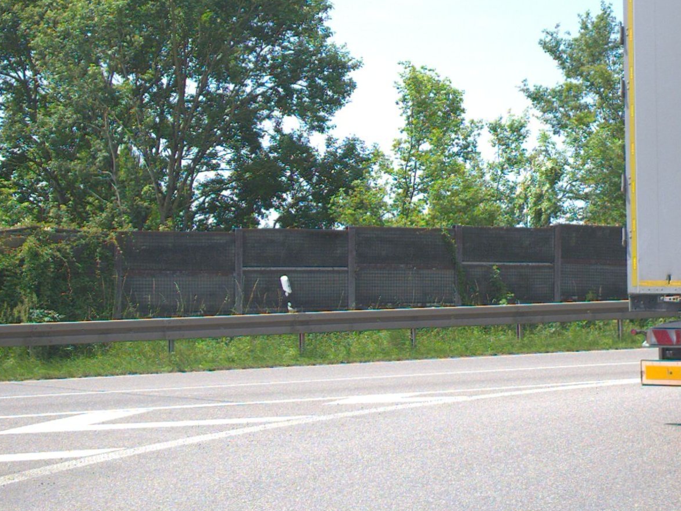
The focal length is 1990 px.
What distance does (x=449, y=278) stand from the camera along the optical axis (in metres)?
32.6

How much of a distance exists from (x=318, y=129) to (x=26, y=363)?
58.2 feet

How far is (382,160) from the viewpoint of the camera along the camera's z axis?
141 feet

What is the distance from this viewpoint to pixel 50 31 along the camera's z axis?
39878mm

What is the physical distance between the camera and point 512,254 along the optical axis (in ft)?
109

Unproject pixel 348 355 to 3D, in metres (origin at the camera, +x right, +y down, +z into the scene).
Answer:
(0.13, 1.48, 29.64)

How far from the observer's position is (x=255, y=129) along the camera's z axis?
149 feet

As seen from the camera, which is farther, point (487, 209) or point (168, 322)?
point (487, 209)

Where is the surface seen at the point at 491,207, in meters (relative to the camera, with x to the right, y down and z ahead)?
(2.60, -0.82, 34.14)

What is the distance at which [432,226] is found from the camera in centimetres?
3676

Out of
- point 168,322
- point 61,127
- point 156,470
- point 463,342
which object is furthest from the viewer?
point 61,127

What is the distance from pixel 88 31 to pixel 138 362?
11.0 meters

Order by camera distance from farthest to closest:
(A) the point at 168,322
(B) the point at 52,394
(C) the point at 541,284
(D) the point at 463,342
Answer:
(C) the point at 541,284, (D) the point at 463,342, (A) the point at 168,322, (B) the point at 52,394

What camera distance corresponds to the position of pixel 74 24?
1464 inches

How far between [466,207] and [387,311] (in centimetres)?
420

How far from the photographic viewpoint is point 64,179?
1614 inches

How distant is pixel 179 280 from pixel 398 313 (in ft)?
11.0

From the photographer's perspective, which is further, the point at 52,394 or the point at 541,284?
the point at 541,284

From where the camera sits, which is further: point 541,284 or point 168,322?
point 541,284

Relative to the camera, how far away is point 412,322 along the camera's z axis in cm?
3046

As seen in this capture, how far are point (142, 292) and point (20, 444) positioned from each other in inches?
548

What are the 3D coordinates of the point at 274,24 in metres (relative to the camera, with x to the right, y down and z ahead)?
(-1.46, -5.06, 44.05)

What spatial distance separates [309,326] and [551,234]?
5841mm
